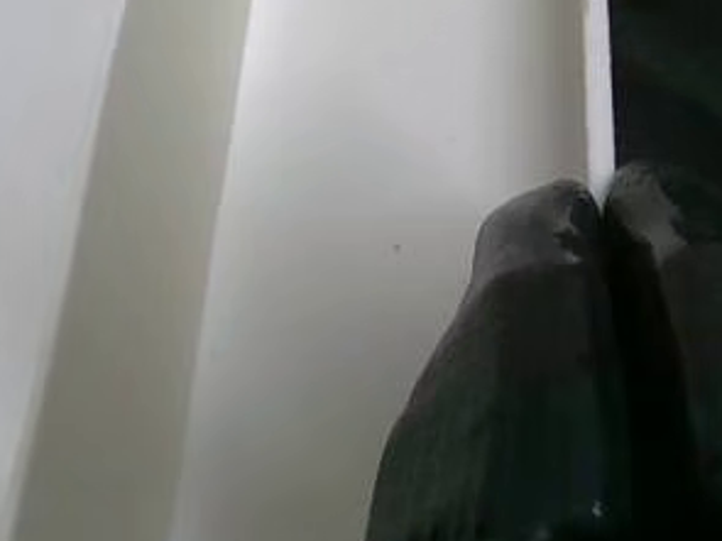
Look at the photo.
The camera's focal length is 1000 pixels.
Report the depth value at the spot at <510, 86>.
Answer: 15.4 cm
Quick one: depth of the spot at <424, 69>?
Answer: 15.3 cm
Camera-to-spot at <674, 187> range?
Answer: 8.1 cm
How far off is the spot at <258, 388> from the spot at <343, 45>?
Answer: 5.5 cm
